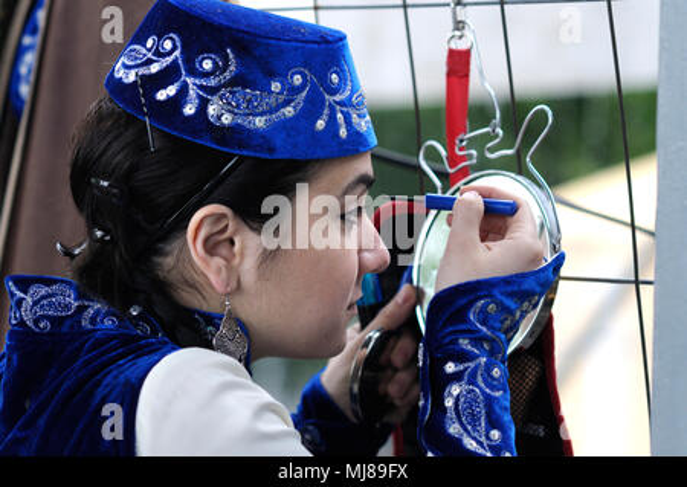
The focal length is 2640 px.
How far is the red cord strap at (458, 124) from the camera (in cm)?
180.3
